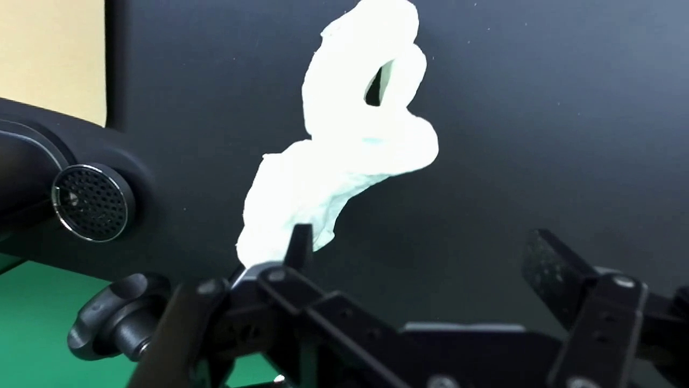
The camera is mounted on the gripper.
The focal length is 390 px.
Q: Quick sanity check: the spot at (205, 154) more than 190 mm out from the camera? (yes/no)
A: yes
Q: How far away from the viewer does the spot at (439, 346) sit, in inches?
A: Depth: 3.5 in.
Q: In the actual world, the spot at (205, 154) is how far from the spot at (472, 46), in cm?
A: Straight line: 29.4 cm.
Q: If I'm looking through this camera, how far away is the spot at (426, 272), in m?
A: That's 0.450 m.
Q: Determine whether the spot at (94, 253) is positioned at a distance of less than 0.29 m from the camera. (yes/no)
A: no
